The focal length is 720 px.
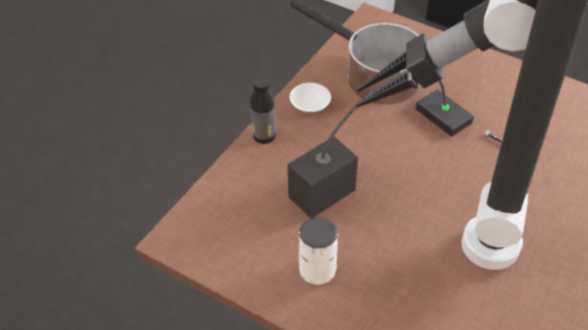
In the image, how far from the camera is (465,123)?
1540 mm

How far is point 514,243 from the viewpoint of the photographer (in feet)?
4.096

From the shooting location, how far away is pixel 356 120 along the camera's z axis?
1576mm

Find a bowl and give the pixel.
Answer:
[310,97]

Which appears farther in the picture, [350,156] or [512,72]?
[512,72]

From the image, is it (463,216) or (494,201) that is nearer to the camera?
(494,201)

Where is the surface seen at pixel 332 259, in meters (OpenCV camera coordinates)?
(0.068, 0.167, 1.255)

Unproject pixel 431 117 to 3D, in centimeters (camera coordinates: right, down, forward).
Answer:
(30.1, -10.4, 156.0)

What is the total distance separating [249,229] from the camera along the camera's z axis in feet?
4.536

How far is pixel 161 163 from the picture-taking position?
2.739 meters

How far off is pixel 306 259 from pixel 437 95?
55.5cm

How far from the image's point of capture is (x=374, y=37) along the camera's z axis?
1.671 meters

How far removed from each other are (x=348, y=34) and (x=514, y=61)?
1.362 ft

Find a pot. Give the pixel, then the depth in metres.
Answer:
[368, 50], 1.693 metres

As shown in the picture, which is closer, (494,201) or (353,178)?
(494,201)

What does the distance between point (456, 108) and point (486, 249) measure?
0.381 metres

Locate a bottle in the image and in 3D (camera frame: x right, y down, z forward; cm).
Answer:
[263, 112], at (-6.2, -10.6, 146.2)

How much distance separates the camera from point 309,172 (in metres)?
1.340

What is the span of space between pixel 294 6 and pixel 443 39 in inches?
25.61

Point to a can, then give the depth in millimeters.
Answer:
(317, 250), 1213 millimeters

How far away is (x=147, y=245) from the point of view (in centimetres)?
136.1
